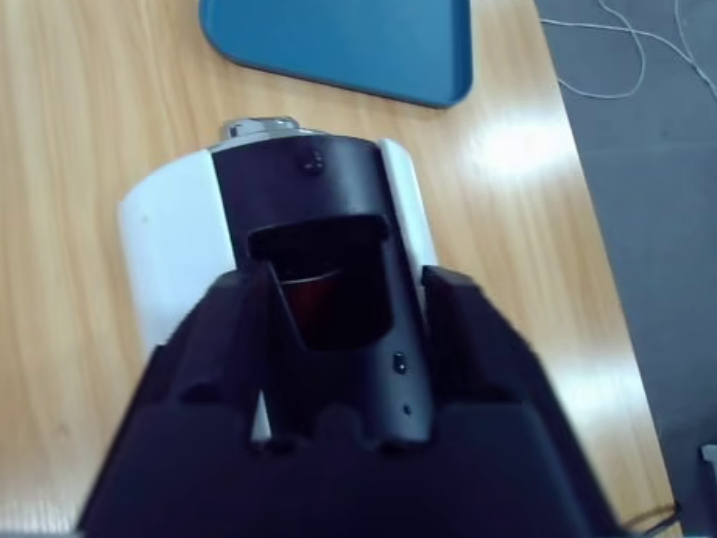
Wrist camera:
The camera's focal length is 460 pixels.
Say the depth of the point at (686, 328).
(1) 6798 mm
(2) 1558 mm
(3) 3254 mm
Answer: 2
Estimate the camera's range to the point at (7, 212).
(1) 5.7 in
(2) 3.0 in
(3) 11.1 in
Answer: 3
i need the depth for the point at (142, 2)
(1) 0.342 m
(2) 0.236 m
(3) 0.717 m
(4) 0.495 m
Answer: 1
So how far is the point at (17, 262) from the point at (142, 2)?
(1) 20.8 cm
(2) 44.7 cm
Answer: 1
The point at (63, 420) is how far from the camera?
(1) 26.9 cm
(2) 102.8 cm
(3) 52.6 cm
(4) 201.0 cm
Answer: 1
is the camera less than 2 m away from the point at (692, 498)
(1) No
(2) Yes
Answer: 2
